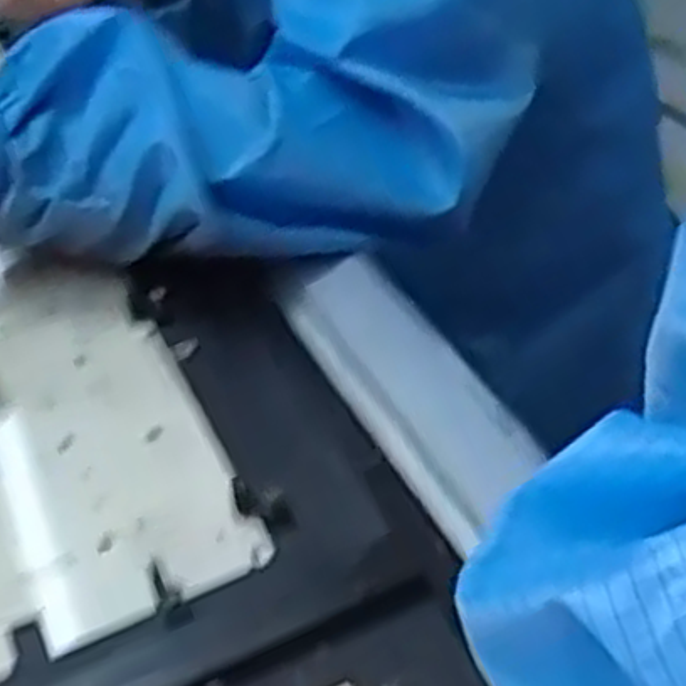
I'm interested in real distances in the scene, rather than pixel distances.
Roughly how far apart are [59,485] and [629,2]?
20.03 inches

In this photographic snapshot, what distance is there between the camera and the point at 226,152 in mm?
498

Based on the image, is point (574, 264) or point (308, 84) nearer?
point (308, 84)

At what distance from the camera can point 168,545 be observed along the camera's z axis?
0.42m

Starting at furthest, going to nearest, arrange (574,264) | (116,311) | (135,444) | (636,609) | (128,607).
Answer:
(574,264) → (116,311) → (135,444) → (128,607) → (636,609)

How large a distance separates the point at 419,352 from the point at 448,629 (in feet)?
0.47

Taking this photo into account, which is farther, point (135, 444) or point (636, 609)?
point (135, 444)

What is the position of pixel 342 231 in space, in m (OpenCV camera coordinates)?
(0.000, -0.049, 0.520)

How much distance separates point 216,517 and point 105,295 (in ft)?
0.48

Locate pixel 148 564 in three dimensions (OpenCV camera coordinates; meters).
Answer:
(-0.066, 0.074, 0.415)

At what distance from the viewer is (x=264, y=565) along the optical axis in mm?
411

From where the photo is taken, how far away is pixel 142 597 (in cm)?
40.5

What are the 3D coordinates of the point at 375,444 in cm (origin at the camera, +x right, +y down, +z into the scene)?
(1.2, 3.7, 44.7)

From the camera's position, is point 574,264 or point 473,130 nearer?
point 473,130

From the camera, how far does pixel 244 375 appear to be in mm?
490

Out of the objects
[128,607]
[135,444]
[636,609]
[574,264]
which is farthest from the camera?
[574,264]

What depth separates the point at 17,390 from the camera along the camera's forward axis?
0.48 metres

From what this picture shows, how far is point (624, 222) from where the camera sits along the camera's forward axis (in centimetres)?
81.8

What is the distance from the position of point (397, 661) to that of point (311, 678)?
0.088 ft

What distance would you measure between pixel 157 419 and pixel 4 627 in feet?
0.33

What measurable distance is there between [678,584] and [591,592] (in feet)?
0.06

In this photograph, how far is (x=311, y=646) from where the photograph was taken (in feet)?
1.25

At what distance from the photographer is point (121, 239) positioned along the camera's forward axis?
0.51 metres
